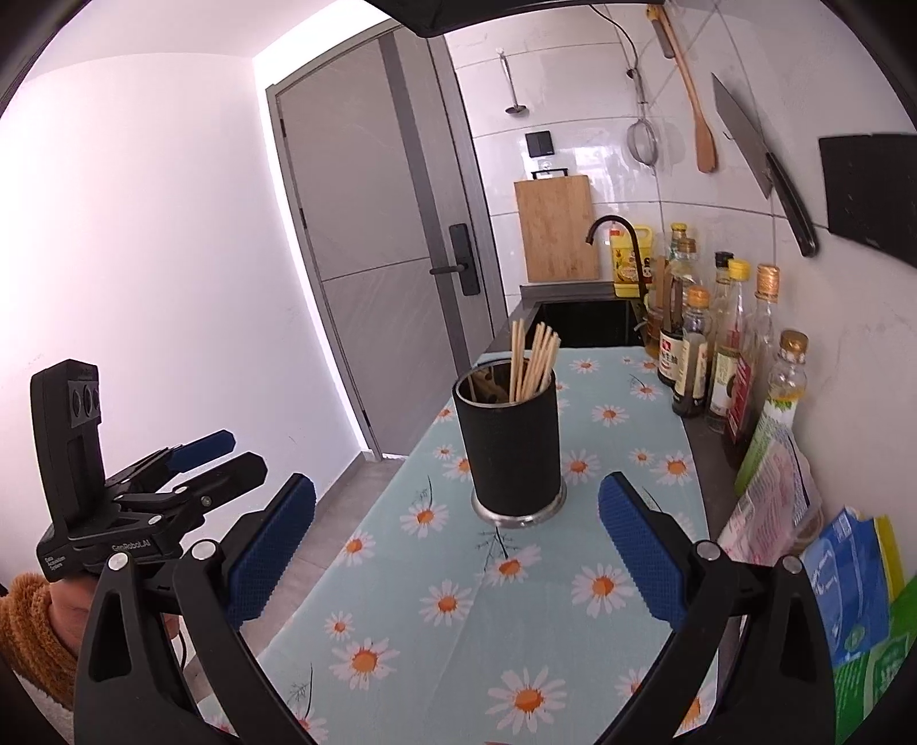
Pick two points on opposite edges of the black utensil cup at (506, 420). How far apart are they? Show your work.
True size ≈ 19.5 cm
Edge pixels: (501, 359), (517, 527)
Size in pixels = √((517 − 501)² + (527 − 359)²) = 169 px
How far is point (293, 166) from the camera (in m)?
1.30
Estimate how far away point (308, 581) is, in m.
1.28
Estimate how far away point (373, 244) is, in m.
1.38
